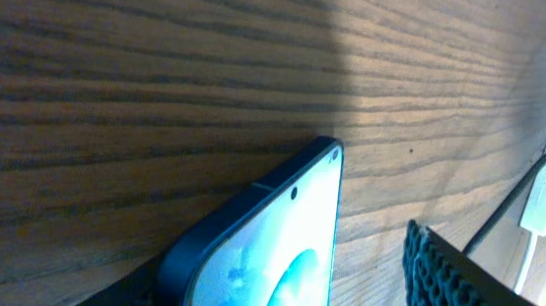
[request] sideways offset the phone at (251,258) vs gripper
[reply] Left by 0.6 inches
